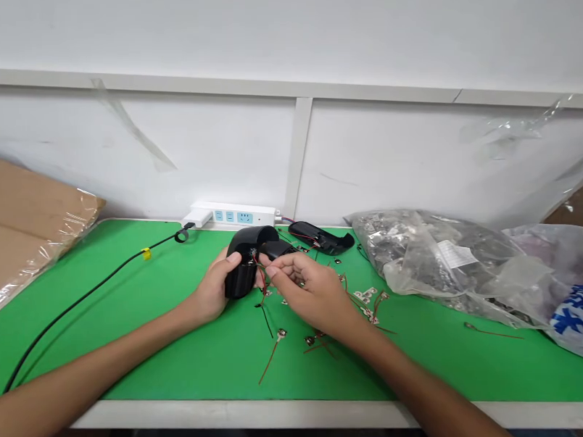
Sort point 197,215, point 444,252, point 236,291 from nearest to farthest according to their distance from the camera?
1. point 236,291
2. point 444,252
3. point 197,215

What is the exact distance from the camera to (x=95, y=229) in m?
0.455

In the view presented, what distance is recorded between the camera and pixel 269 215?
0.476m

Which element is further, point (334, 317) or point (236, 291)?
point (236, 291)

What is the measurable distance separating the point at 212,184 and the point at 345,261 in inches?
13.17

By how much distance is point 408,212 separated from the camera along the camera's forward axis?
49.4 cm

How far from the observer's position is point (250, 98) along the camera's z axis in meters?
0.346

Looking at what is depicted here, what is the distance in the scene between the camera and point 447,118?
391 millimetres

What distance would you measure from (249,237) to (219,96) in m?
0.282

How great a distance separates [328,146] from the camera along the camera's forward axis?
42.4 cm

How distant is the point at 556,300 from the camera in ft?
1.224

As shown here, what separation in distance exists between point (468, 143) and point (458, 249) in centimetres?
25.4

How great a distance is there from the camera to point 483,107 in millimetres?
375

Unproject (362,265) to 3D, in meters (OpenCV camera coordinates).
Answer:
(0.132, 0.118, 0.434)

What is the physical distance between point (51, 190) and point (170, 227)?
20.4 centimetres

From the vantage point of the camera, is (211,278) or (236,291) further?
(236,291)

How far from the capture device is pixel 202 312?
0.261 m

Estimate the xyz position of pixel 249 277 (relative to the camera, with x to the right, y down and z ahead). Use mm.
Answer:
(-61, 110, 317)

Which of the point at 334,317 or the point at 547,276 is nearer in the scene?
the point at 334,317

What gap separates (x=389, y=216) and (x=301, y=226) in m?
0.181

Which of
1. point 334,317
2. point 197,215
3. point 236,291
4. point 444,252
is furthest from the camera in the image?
point 197,215

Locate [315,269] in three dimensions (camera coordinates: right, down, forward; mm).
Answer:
(28, 81, 273)

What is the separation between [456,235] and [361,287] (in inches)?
8.94
